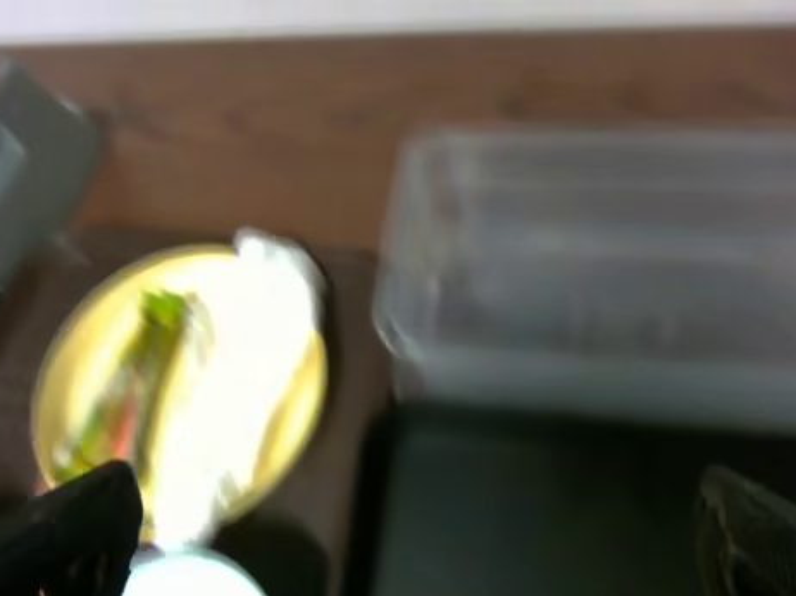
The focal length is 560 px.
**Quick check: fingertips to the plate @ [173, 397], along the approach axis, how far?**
22 centimetres.

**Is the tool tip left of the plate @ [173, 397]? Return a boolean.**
False

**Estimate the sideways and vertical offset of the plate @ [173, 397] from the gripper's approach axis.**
Left by 15 centimetres, down by 13 centimetres.

